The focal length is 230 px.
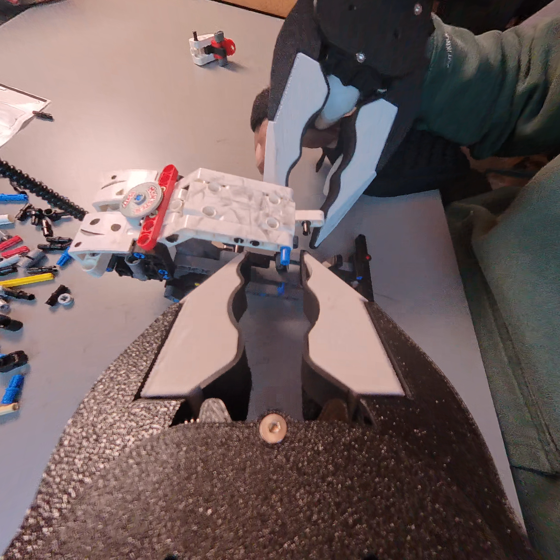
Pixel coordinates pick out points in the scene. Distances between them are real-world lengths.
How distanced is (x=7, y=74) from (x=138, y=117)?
15.3 cm

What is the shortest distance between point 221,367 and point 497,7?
1.228 meters

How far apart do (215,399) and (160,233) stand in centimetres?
8.6

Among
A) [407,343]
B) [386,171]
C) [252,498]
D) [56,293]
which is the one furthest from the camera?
[386,171]

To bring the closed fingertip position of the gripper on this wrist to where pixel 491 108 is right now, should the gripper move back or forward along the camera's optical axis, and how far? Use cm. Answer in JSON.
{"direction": "forward", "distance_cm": 10.7}

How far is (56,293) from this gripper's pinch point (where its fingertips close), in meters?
0.162

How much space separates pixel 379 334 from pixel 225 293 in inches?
2.43

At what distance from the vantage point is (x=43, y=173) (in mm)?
215

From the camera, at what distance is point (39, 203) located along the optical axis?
0.202 metres

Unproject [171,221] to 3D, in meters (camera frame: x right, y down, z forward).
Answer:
(-0.052, -0.028, 0.114)

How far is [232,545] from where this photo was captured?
0.123ft

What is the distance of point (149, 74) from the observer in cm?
30.4

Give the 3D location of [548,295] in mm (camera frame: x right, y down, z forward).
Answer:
(195, 11, 170)

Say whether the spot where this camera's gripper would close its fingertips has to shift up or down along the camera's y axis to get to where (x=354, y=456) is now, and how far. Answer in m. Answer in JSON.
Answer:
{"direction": "down", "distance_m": 0.050}

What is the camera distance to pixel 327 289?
10.3 cm

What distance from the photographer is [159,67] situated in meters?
0.314

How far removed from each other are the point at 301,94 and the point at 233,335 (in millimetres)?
147

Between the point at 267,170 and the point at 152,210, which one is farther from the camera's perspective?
the point at 267,170

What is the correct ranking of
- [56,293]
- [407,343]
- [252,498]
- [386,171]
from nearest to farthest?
[252,498], [407,343], [56,293], [386,171]

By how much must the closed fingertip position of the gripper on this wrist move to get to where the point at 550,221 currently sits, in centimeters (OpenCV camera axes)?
(21.0, -3.1, 3.0)

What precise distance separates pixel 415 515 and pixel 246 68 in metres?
0.469

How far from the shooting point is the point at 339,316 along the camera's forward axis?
8.8 centimetres

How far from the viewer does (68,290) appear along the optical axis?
174 mm

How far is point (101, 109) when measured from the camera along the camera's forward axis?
26.3 centimetres

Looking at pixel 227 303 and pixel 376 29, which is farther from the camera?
pixel 376 29

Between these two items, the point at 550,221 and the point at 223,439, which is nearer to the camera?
the point at 223,439

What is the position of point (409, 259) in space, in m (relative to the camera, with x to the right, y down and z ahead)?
(0.129, -0.020, 0.234)
